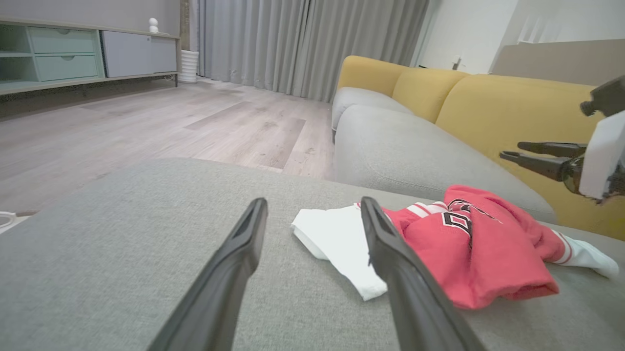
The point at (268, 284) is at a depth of 20.2 centimeters.
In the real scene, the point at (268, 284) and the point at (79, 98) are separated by 229.6 centimeters, point to point.
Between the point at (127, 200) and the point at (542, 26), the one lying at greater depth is the point at (542, 26).
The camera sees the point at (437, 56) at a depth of 236.8 centimeters.
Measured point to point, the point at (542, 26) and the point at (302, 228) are 208.1 centimeters apart.
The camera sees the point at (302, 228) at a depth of 25.2 centimeters.
